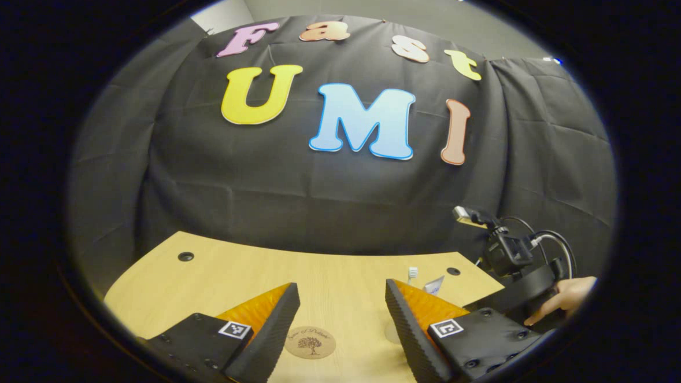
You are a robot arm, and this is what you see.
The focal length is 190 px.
For this image, determine the depth of the spot at pixel (454, 131). No need to be exact.
around 657 mm
What's the distance from my viewpoint to the spot at pixel (331, 159)? No need to be exact.
around 689 mm
What distance is the spot at pixel (225, 229) from the camera at? No need to be exact.
around 653 mm
between the spot at pixel (411, 263) and the spot at pixel (489, 183) which is further from camera
the spot at pixel (489, 183)
In the actual world, the spot at pixel (365, 189) is how far from the spot at pixel (331, 159)? No need to be exact.
around 184 mm
Work out how far the spot at pixel (365, 189) is from the camera's viewpoint. No need to be exact.
around 713 mm
